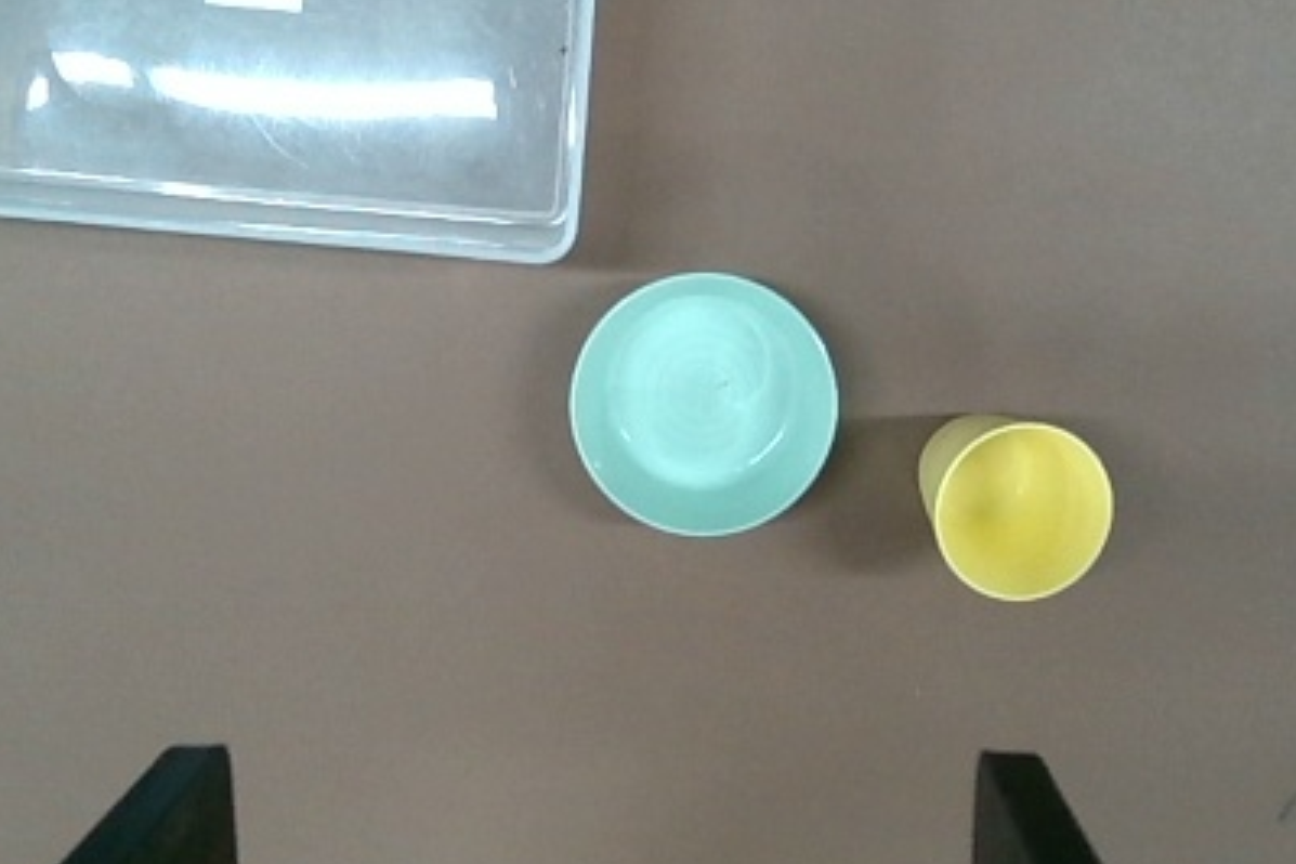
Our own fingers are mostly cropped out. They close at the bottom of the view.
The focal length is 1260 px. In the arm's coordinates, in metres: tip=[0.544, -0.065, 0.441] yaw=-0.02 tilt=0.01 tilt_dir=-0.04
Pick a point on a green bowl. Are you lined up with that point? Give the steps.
Green bowl: at (706, 388)
Where the gripper would land: (649, 400)
Error right in the image ≈ 0.027 m
Error up in the image ≈ 0.005 m
Image right, in the arm's axes = (cos(yaw), sin(yaw)) = (cos(-0.02), sin(-0.02)) = (1.000, -0.020)
Image up, in the arm's axes = (-sin(yaw), cos(yaw)) = (0.020, 1.000)
Move = error right × image right + error up × image up = 0.027 × (1.000, -0.020) + 0.005 × (0.020, 1.000) = (0.027, 0.004) m
Goal = tip + move = (0.544, -0.065) + (0.027, 0.004) = (0.571, -0.061) m
Distance to move = √(0.027² + 0.004²) = 0.027 m
Lined up (within 0.02 m)? 0.027 ≥ 0.02, so no
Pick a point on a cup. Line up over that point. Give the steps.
Cup: at (1015, 492)
Where the gripper would land: (649, 400)
Error right in the image ≈ 0.162 m
Error up in the image ≈ -0.038 m
Image right, in the arm's axes = (cos(yaw), sin(yaw)) = (cos(-0.02), sin(-0.02)) = (1.000, -0.020)
Image up, in the arm's axes = (-sin(yaw), cos(yaw)) = (0.020, 1.000)
Move = error right × image right + error up × image up = 0.162 × (1.000, -0.020) + (-0.038) × (0.020, 1.000) = (0.161, -0.041) m
Goal = tip + move = (0.544, -0.065) + (0.161, -0.041) = (0.705, -0.106) m
Distance to move = √(0.161² + (-0.041)²) = 0.166 m
Lined up to begin with (within 0.02 m)? 0.166 ≥ 0.02, so no
